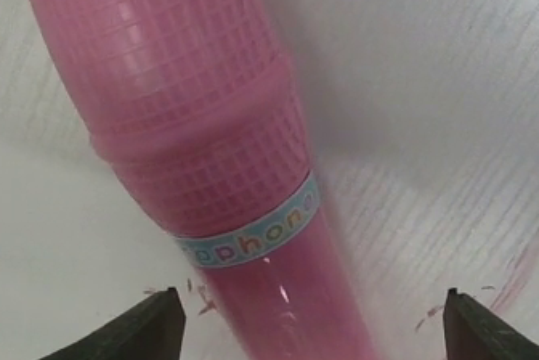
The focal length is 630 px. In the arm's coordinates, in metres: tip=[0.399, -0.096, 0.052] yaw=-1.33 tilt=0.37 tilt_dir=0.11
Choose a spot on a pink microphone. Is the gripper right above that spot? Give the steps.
Pink microphone: pixel (172, 63)
Going straight down, the gripper lands at: (312, 307)
Offset right in the image ≈ -0.022 m
Offset up in the image ≈ 0.062 m
Image right, in the arm's axes = (cos(yaw), sin(yaw)) = (cos(-1.33), sin(-1.33)) = (0.238, -0.971)
Image up, in the arm's axes = (-sin(yaw), cos(yaw)) = (0.971, 0.238)
Move = offset right × image right + offset up × image up = -0.022 × (0.238, -0.971) + 0.062 × (0.971, 0.238) = (0.055, 0.036) m
Target = tip + move = (0.399, -0.096) + (0.055, 0.036) = (0.454, -0.060) m
Distance to move = √(0.055² + 0.036²) = 0.066 m
Lined up (within 0.02 m)? 0.066 ≥ 0.02, so no
